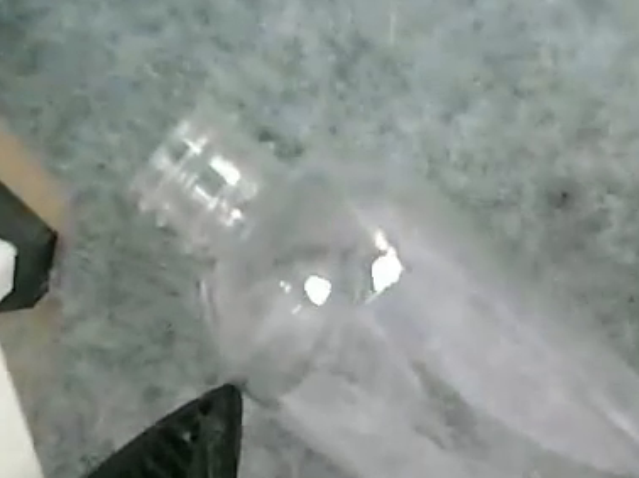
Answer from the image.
the open-necked bottle at x=322, y=293 distance from lens = 134 millimeters
the spot at x=274, y=475 camera depth = 155 millimeters
depth of the spot at x=462, y=259 = 138 millimeters
